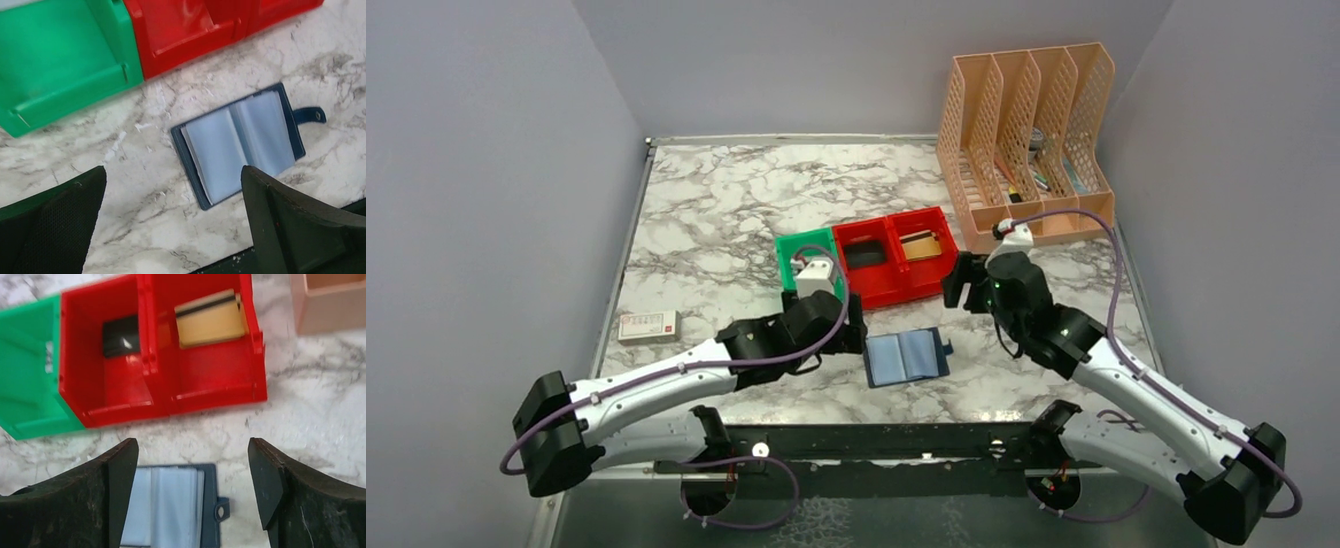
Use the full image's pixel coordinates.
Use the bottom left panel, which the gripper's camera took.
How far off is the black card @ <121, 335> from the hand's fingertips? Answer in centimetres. 28.1
